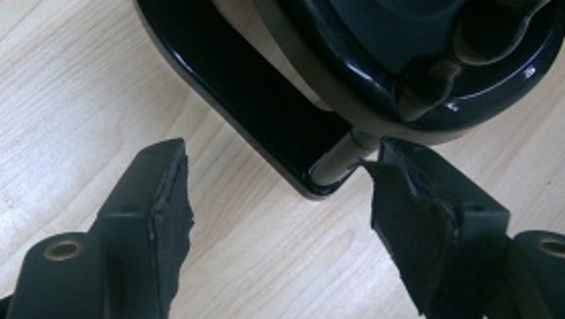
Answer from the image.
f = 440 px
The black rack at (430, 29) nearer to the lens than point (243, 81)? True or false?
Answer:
true
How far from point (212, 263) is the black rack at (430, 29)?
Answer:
0.146m
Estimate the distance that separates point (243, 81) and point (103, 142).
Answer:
0.082m
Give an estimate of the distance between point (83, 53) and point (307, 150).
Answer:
0.135m
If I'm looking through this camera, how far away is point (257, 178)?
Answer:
0.239m
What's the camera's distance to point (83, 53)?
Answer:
0.238m
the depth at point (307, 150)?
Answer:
0.237m
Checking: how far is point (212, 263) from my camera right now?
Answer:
0.221m
